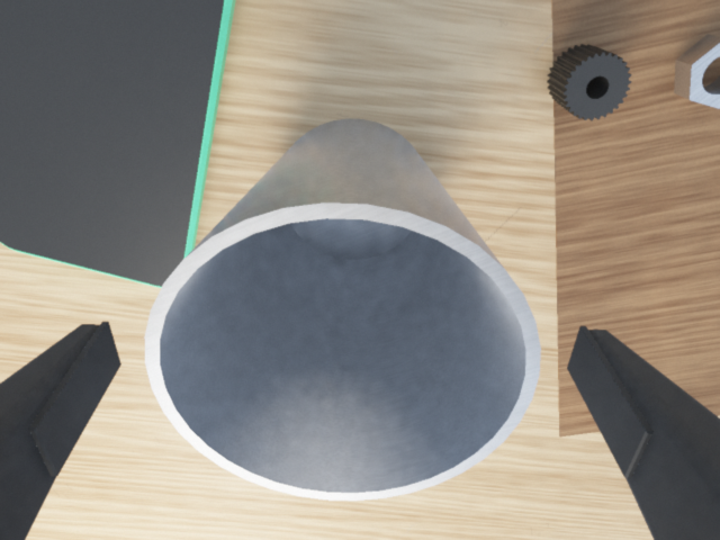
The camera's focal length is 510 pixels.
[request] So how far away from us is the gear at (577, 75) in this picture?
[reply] 15.5 centimeters
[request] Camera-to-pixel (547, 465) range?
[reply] 27.9 centimeters
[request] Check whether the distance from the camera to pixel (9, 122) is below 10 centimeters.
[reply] Nope
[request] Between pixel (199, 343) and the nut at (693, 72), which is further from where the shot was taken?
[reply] The nut at (693, 72)
